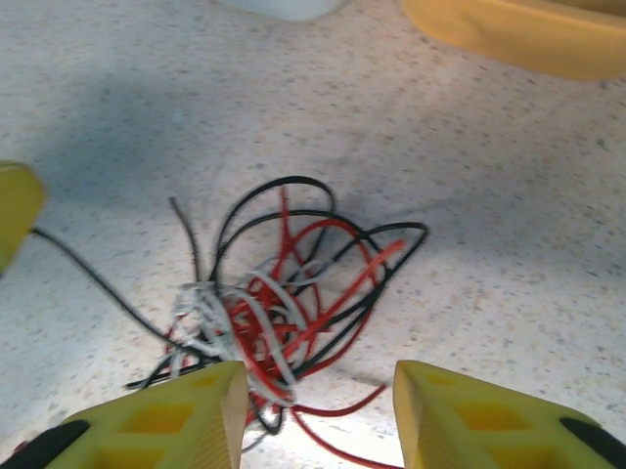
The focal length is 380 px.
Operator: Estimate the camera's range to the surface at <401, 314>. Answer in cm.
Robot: 21.4 centimeters
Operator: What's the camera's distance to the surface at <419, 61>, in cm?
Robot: 22.4 centimeters
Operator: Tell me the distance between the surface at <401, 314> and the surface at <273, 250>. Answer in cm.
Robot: 8.4 centimeters
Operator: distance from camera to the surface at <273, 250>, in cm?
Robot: 23.5 centimeters
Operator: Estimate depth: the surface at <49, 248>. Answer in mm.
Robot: 275 millimeters
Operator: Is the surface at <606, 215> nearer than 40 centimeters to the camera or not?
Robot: yes
